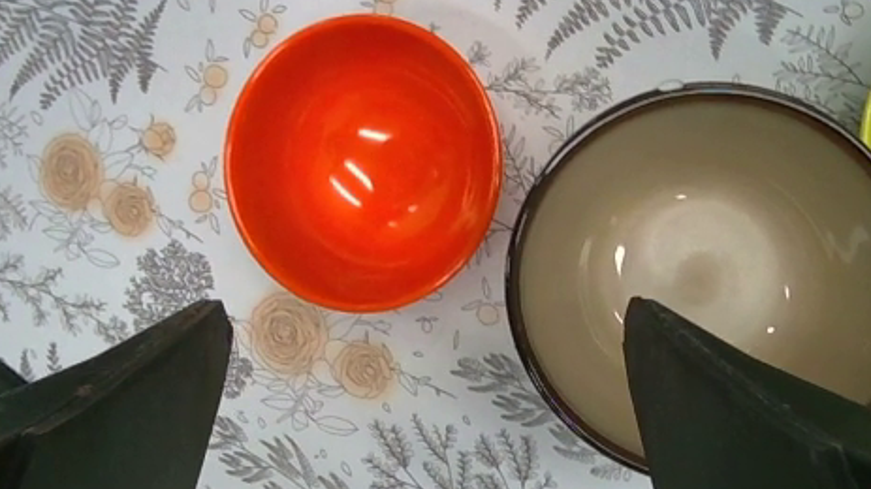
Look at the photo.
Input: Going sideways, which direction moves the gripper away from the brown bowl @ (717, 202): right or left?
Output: left
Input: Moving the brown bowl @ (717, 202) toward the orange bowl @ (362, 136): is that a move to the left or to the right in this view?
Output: left
